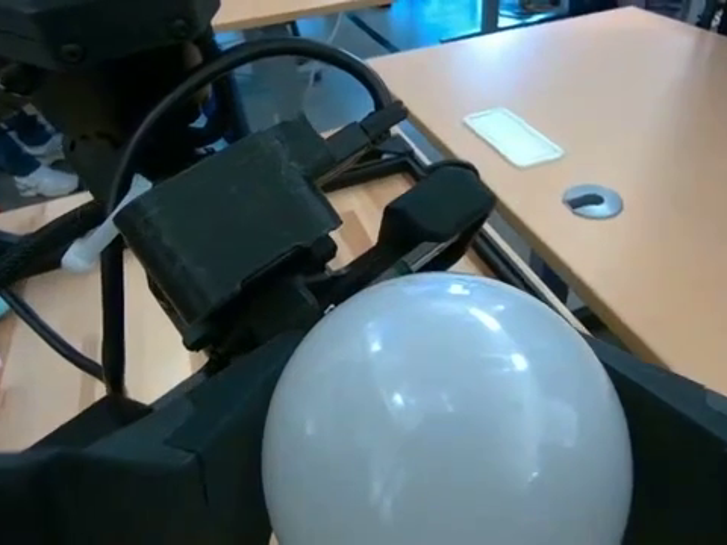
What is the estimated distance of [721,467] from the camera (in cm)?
5.7

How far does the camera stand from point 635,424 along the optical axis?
0.074 m

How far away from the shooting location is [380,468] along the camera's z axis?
6.7cm

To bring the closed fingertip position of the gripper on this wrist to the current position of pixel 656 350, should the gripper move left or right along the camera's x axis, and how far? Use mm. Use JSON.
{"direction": "right", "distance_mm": 257}

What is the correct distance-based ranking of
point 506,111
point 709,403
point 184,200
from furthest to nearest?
point 506,111
point 184,200
point 709,403

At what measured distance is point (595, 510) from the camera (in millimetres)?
66

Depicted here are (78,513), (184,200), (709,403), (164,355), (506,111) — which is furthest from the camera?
(506,111)

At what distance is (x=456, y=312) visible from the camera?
0.255ft

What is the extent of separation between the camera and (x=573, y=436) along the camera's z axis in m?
0.067

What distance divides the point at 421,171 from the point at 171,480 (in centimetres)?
67.6

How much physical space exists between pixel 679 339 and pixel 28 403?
629mm

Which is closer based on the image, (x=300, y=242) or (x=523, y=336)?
(x=523, y=336)

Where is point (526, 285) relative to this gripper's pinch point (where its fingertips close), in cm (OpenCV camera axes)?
(15.5, -0.4, 40.6)

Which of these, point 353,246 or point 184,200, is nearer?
point 184,200

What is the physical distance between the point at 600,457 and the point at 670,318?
482 mm

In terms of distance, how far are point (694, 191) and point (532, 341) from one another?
68.0 cm

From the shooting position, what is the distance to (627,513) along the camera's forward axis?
74 mm

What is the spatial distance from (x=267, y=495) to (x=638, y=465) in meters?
0.058

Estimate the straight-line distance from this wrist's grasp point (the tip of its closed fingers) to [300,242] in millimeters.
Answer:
44

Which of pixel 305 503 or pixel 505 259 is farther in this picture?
pixel 505 259

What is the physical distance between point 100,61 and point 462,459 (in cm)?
13.4

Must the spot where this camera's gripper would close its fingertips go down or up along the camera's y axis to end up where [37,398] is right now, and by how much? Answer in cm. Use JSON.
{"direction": "down", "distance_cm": 10.5}

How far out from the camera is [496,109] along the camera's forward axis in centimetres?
82.2

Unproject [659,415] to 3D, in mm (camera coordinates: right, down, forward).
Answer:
(43, 21, 68)

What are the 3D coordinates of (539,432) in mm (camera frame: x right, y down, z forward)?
(24, 22, 66)

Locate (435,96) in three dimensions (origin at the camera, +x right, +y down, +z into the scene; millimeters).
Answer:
(133, -324, 893)

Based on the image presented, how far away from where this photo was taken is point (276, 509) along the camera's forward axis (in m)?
0.075
